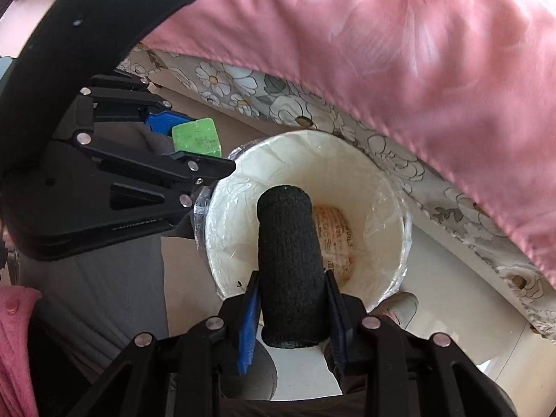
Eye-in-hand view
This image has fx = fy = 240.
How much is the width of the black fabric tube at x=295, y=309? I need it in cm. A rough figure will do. approximately 3 cm
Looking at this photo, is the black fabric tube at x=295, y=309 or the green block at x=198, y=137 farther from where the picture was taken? the green block
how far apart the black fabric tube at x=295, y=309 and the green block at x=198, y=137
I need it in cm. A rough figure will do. approximately 12 cm
